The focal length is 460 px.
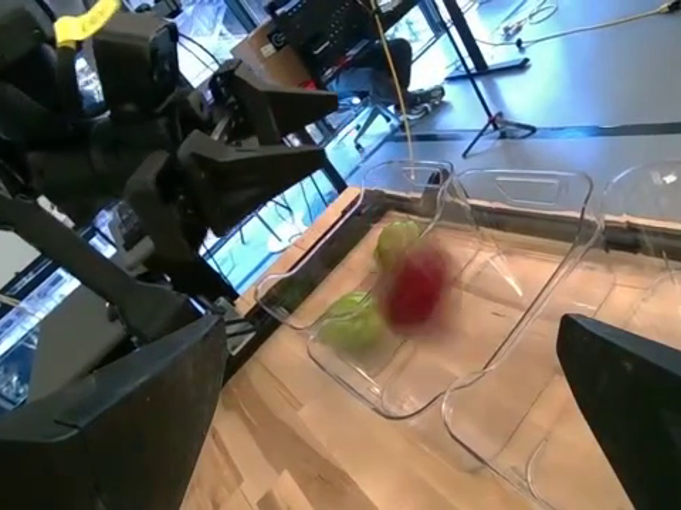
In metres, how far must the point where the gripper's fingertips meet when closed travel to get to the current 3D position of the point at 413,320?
0.425

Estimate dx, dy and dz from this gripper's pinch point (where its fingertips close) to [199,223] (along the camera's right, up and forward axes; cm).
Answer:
(-9.5, 3.7, 15.9)

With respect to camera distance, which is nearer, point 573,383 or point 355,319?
point 573,383

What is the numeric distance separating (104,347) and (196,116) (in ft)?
2.403

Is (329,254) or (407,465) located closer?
(407,465)

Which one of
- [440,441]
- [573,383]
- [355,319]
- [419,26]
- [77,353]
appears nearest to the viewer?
[573,383]

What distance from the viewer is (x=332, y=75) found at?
236.7 cm

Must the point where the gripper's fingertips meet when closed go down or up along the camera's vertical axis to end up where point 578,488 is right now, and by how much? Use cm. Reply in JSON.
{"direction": "down", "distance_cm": 14.0}

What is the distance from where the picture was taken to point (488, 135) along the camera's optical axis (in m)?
2.578

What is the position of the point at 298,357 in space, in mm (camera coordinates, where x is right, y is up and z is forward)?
(-54, -135, 609)

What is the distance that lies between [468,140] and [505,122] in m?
0.227

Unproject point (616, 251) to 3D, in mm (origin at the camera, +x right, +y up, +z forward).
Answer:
(261, 3, 425)

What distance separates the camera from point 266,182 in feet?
0.888

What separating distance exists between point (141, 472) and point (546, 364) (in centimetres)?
38.0

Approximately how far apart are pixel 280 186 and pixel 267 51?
7.306ft

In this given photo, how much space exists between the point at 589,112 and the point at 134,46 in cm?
237.0

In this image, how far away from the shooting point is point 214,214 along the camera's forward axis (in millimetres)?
270

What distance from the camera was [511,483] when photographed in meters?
0.334

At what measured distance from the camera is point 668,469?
73 mm

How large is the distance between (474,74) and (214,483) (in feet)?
11.209

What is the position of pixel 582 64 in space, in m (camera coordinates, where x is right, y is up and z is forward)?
(1.357, 1.071, 2.523)

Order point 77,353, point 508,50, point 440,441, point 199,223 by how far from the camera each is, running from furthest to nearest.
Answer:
point 508,50, point 77,353, point 440,441, point 199,223

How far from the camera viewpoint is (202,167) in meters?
0.257

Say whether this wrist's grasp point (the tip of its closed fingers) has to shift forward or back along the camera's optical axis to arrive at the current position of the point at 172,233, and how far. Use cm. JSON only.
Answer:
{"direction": "forward", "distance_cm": 14.4}

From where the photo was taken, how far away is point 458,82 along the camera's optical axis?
3454 millimetres

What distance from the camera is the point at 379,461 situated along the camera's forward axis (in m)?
0.418

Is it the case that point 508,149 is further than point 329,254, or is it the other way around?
point 508,149
